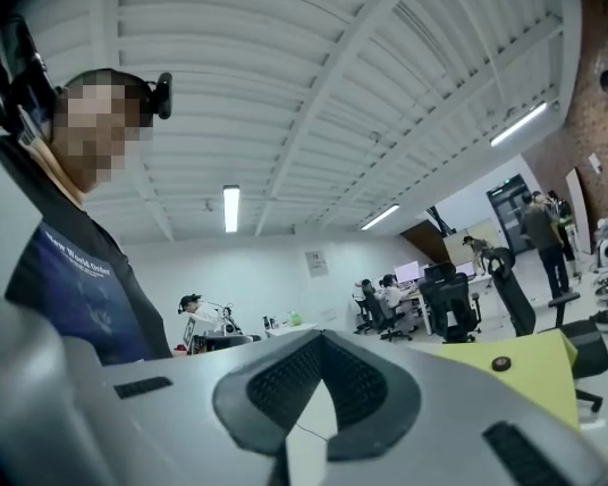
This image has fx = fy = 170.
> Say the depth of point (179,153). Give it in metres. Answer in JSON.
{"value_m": 1.639}
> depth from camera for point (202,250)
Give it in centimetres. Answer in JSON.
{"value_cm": 322.2}
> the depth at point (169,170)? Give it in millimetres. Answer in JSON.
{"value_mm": 1794}
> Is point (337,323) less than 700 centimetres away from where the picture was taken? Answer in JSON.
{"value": true}
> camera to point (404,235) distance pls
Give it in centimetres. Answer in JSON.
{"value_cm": 573.2}
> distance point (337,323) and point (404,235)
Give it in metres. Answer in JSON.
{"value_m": 4.231}
